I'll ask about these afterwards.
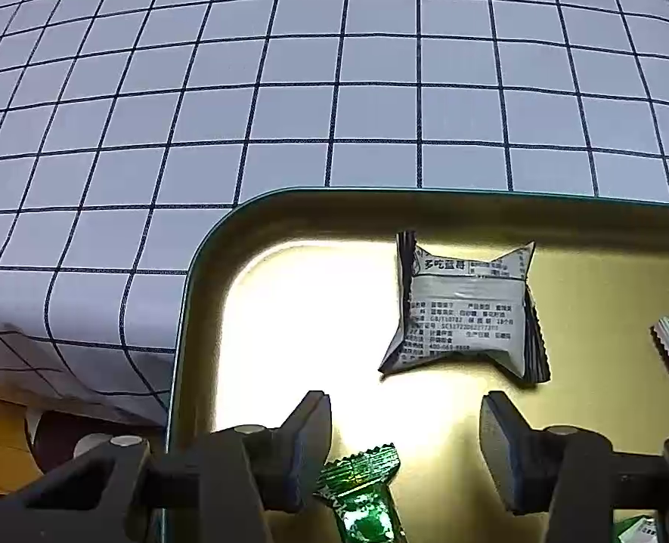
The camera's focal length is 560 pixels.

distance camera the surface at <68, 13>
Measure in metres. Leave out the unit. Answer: 0.322
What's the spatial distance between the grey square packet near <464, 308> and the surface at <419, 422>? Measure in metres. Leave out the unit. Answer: 0.046
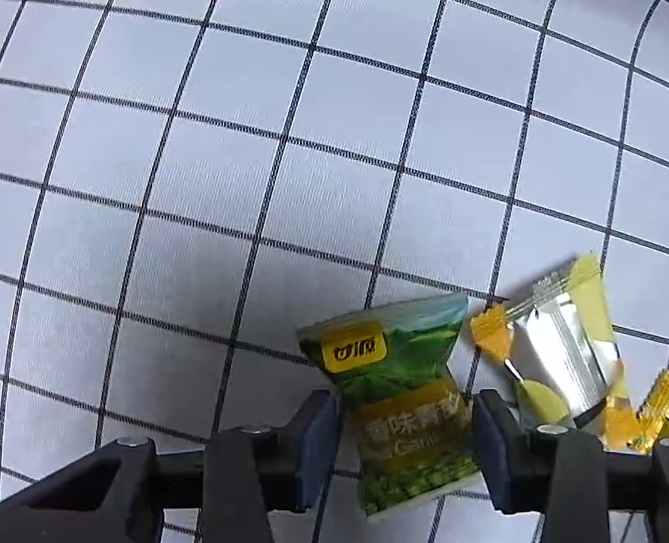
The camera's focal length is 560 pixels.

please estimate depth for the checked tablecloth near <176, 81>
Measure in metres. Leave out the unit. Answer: 0.187
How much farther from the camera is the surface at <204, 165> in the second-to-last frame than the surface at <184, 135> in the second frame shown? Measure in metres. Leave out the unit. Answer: 0.076
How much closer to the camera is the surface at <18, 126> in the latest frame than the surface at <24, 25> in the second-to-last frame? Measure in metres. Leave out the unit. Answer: 0.142
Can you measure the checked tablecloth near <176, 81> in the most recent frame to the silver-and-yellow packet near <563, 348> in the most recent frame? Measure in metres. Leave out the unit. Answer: 0.161
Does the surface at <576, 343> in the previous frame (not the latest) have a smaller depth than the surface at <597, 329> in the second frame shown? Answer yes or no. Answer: No.
